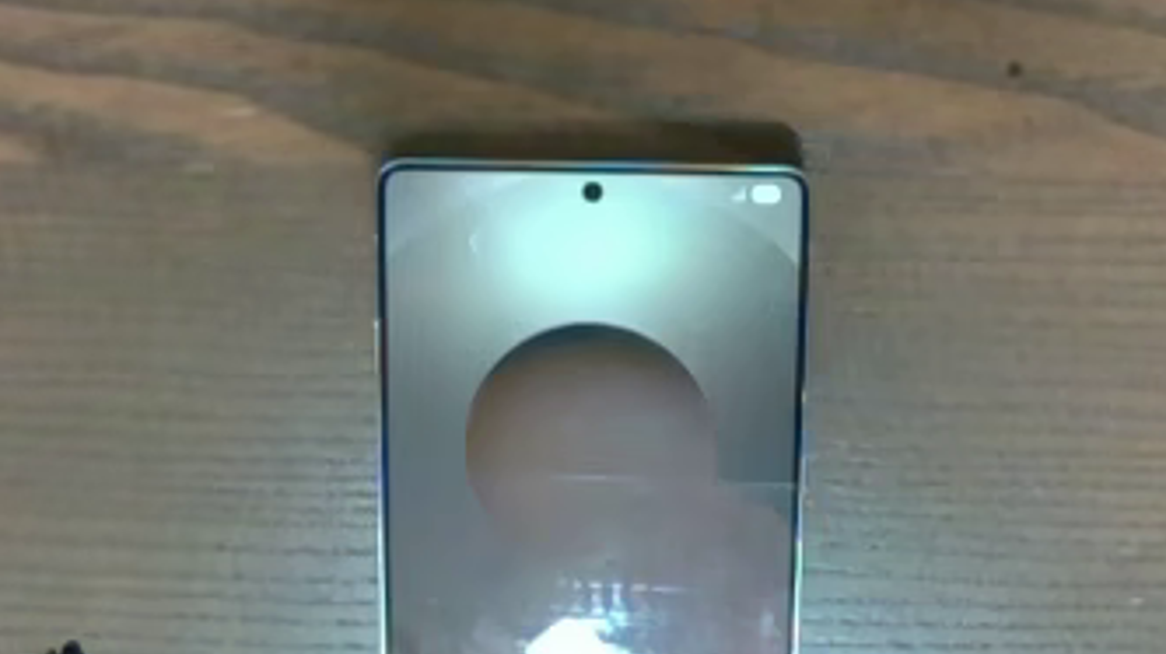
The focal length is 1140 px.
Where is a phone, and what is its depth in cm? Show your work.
Position in the image: (597, 285)
Opposite edges: (383, 561), (796, 561)
Apparent size = 796 - 383 = 413 px
Actual size ≈ 7.6 cm
Depth = focal length × actual size / apparent size = 1140 × 7.6 / 413 = 21.0 cm
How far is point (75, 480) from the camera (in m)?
0.215
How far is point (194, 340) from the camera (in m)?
0.212
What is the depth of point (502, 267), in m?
0.202
